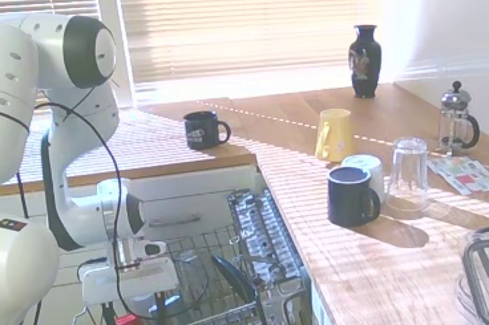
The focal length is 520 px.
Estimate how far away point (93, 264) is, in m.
1.116
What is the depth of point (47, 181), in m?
0.931
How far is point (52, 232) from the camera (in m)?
0.980
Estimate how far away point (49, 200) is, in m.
0.955
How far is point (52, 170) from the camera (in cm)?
92.1
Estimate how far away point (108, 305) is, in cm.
110.8
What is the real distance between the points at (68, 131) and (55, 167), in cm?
8.4
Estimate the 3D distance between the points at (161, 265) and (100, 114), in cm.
39.6
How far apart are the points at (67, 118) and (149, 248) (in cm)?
36.3
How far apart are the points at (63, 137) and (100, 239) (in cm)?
23.3
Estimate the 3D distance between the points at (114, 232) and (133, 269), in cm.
13.9
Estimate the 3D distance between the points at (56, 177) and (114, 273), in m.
0.280
